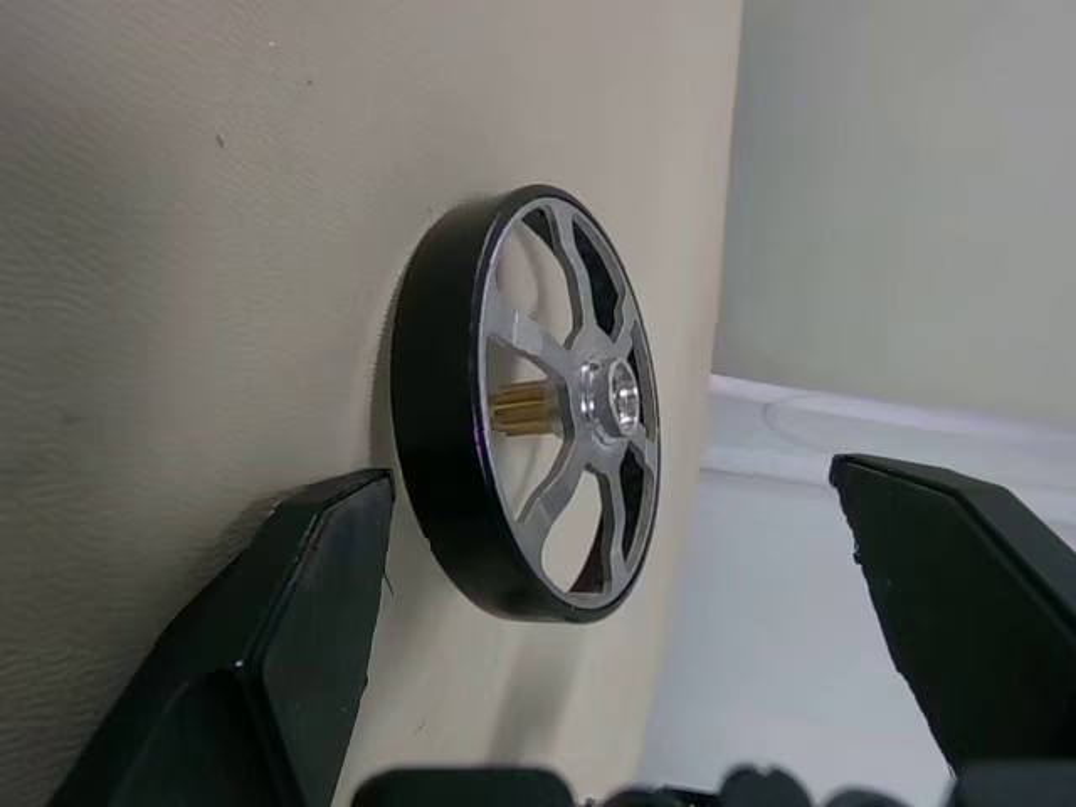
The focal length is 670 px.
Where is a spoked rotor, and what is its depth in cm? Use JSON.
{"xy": [530, 404], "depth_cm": 13.1}
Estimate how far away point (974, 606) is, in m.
0.072
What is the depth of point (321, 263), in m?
0.095
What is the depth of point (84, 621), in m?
0.068
